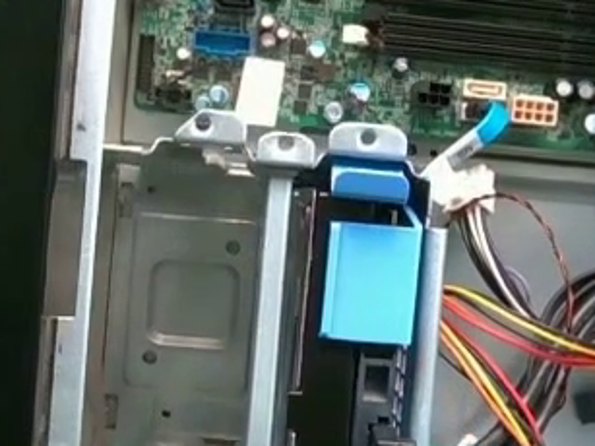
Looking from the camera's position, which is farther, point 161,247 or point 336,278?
point 161,247

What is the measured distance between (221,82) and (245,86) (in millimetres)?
59

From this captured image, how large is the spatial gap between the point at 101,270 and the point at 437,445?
0.522 ft

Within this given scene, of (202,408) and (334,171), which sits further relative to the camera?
(202,408)

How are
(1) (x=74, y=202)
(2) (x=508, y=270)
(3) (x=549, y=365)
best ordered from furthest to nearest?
(2) (x=508, y=270) → (3) (x=549, y=365) → (1) (x=74, y=202)

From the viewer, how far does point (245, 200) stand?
12.55 inches

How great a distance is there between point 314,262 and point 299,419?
36 millimetres

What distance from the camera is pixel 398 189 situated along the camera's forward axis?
0.163m

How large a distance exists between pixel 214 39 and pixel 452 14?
9.5 cm

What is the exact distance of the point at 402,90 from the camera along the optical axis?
30.5cm

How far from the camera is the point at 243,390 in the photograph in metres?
0.323

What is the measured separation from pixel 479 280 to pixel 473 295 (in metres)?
0.057

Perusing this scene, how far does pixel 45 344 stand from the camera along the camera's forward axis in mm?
154

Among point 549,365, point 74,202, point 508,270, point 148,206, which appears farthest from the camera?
point 148,206

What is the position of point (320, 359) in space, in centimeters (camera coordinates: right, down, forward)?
(0.5, 3.1, 17.3)

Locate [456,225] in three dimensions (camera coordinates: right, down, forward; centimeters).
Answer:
(6.6, 0.1, 31.6)

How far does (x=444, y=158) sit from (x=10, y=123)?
15.3 centimetres

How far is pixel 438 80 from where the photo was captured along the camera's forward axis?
30.6cm

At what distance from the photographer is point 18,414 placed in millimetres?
150

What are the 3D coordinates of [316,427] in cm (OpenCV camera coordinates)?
(0.4, 4.6, 17.4)

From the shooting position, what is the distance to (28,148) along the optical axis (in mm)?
148

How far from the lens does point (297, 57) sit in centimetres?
30.3

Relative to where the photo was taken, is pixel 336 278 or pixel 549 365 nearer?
pixel 336 278
